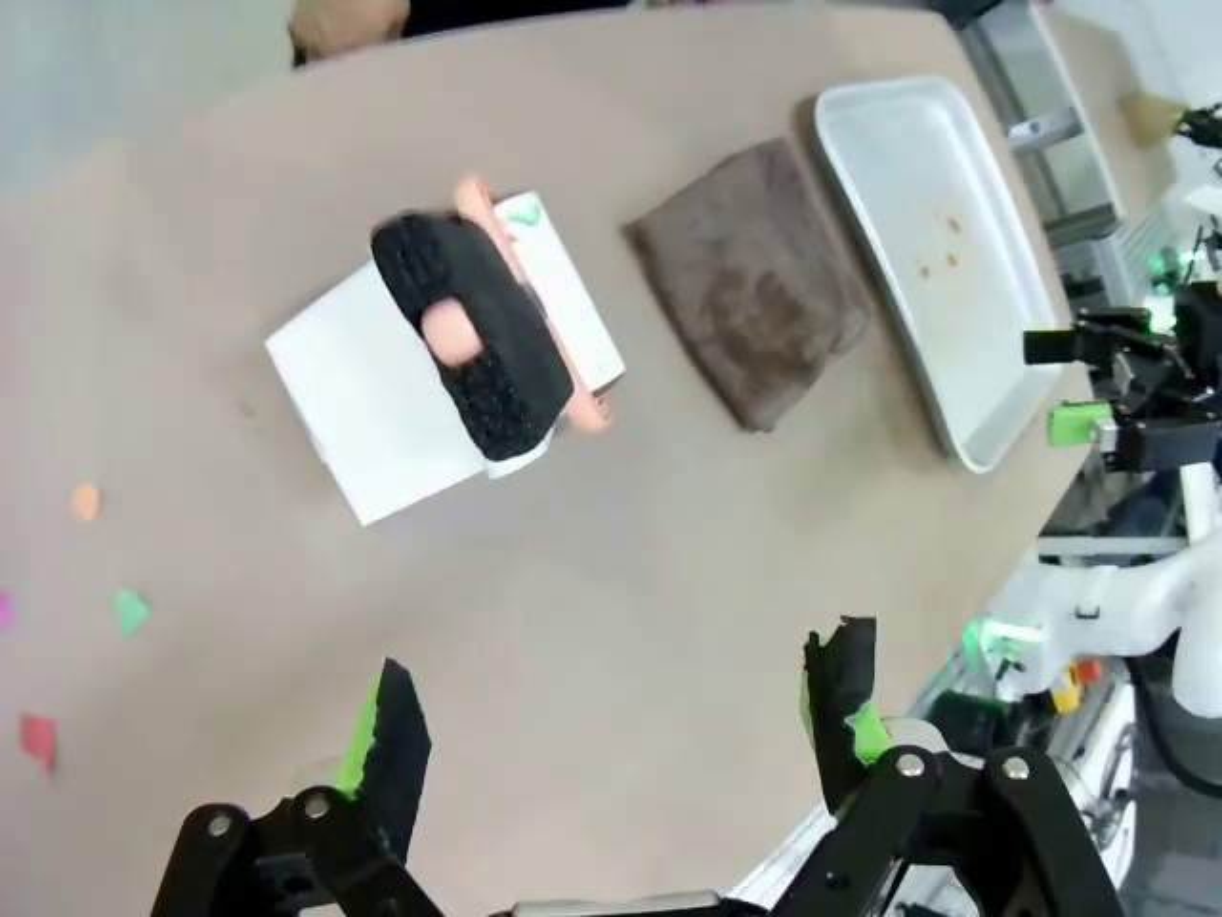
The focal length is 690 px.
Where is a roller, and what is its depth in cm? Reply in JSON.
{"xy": [449, 333], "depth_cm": 19.3}
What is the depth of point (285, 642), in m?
0.298
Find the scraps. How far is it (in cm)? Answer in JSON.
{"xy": [130, 612], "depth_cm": 25.8}
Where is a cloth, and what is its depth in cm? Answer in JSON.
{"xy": [757, 277], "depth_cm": 44.2}
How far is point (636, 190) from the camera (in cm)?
41.6
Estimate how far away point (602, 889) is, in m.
0.383
